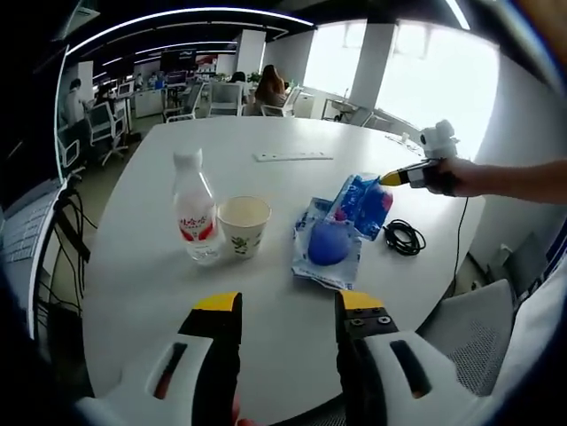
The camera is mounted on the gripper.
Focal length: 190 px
Q: From this vantage point, how far off is the bottle at pixel (195,209)?
A: 190 mm
Q: Would point (236,64) be more than 3000 mm from the camera in this shot?
A: yes
Q: Can you measure the bottle at pixel (195,209) to point (379,181)?
A: 322 mm
Q: i need the depth for point (370,195)
A: 321 mm
